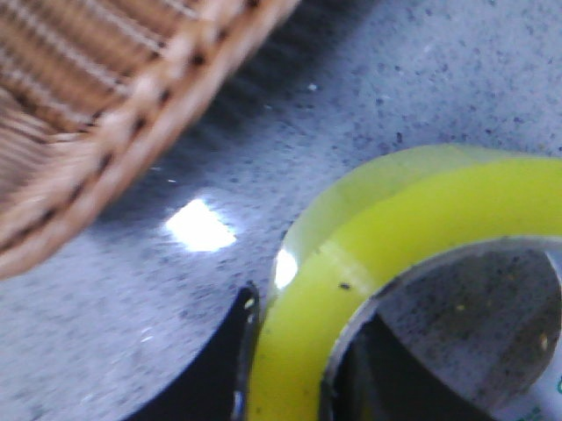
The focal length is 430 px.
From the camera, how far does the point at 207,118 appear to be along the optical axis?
18.3 cm

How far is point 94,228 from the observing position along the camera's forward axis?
185 mm

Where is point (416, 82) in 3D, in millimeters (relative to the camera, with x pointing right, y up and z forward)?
(55, 50, 180)

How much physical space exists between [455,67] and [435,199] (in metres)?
0.123

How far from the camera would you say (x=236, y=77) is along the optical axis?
18.2cm

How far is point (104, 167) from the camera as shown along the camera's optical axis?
11.6cm

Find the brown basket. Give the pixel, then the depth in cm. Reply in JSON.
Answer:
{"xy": [106, 132], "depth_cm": 11.7}

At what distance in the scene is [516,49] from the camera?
17.9 centimetres

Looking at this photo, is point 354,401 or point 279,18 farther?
point 279,18

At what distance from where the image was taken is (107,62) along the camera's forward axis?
170mm

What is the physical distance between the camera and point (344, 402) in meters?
0.066

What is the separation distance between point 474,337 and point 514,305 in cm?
1.7

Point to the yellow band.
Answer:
(386, 264)

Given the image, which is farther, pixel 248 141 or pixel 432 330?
pixel 248 141

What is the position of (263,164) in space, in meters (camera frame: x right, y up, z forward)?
(-0.009, 0.016, 0.183)

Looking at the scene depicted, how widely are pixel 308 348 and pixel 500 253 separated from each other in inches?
3.50

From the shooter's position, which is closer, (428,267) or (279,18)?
(428,267)

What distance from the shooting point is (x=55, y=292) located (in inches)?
7.33
